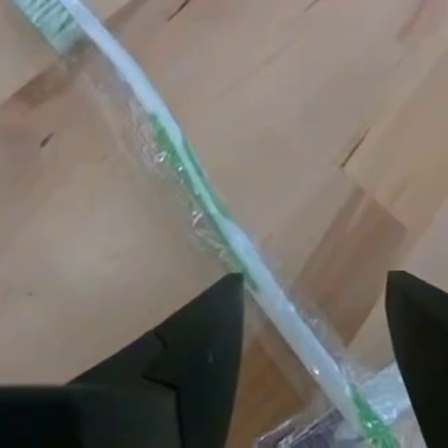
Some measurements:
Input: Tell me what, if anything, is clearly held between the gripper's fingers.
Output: Nothing is clearly gripped
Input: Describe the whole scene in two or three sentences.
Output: A green and white toothbrush in clear plastic wrapping lies diagonally across a light wooden surface. Dark gripper fingers reach in from the bottom and right edges. Part of another item in clear wrapping is visible near the bottom.
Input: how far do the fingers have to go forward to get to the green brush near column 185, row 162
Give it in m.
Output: 0.04 metres
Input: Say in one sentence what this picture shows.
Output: The picture shows a plastic-wrapped green and white toothbrush on a wooden surface, with black gripper fingers in the foreground.
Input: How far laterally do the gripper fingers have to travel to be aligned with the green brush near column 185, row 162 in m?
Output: left 0.04 metres
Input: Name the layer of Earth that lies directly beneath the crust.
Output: The mantle
